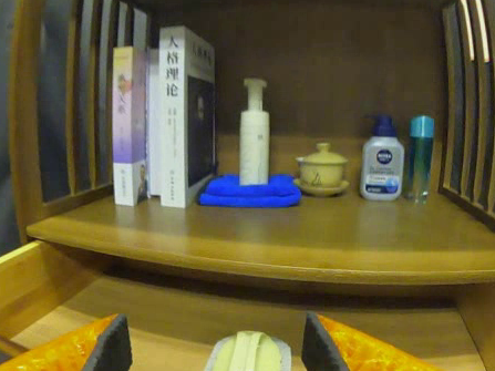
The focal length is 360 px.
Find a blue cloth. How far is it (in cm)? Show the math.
Pixel: (225, 194)
Opposite edges: (203, 191), (299, 191)
Apparent span = 299 - 203 = 96 px
Physical span ≈ 13.1 cm
Depth = focal length · physical span / apparent span = 360 · 13.1 / 96 = 49.1 cm
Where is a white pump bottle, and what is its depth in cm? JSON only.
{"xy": [255, 120], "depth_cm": 53.6}
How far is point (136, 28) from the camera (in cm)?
61.5
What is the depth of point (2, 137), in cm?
81.9
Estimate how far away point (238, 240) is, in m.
0.35
